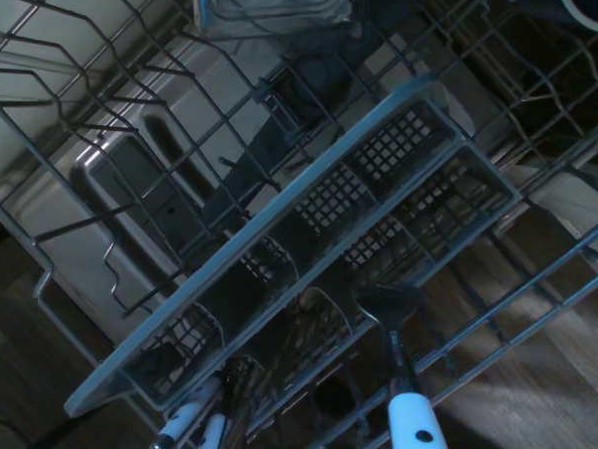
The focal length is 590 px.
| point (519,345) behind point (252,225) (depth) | 88.4 centimeters |
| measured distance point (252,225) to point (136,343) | 7.3 centimeters |
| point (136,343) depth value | 25.7 centimeters |
